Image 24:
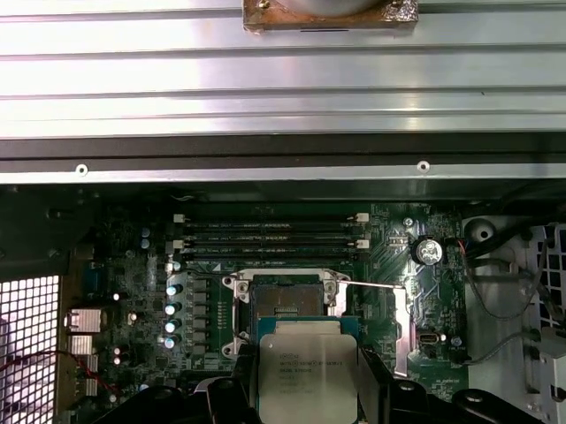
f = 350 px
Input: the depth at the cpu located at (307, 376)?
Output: around 15.1 cm
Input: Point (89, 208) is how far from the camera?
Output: around 24.3 cm
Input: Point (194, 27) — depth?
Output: around 32.5 cm
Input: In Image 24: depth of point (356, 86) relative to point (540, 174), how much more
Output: around 18.4 cm
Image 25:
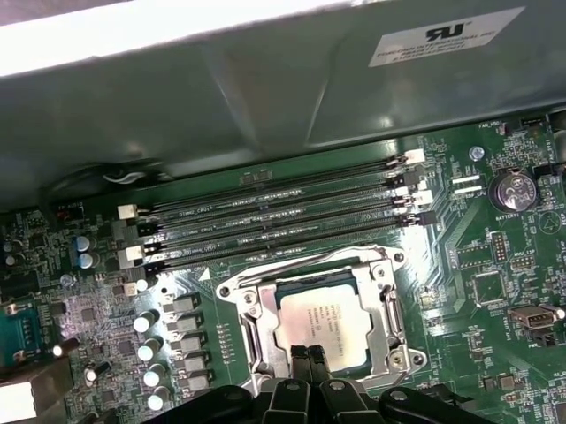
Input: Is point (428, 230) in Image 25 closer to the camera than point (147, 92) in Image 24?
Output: yes
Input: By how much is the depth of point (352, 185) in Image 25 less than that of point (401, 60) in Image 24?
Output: 13.2 cm
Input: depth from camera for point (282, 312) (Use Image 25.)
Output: around 18.0 cm
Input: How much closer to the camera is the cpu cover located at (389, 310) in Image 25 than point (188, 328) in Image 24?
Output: 10.1 cm
